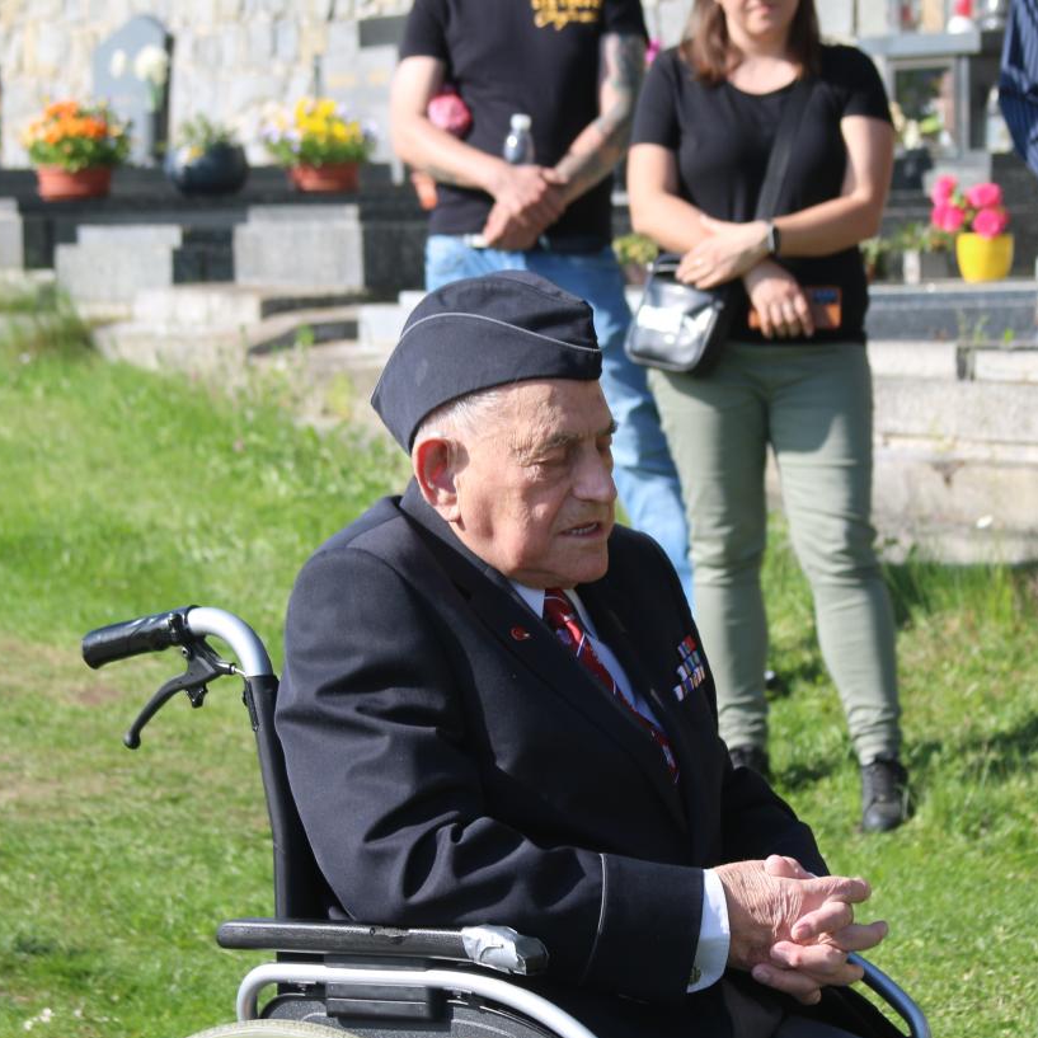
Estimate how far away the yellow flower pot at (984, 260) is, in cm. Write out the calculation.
Endpoints: (955, 257), (1013, 257)
True size ≈ 29.0 cm
Size in pixels = 1013 − 955 = 58 px
Focal length ≈ 2350 px
Depth = focal length × true size ÷ size in pixels = 2350 × 29.0 ÷ 58 = 1175.0 cm
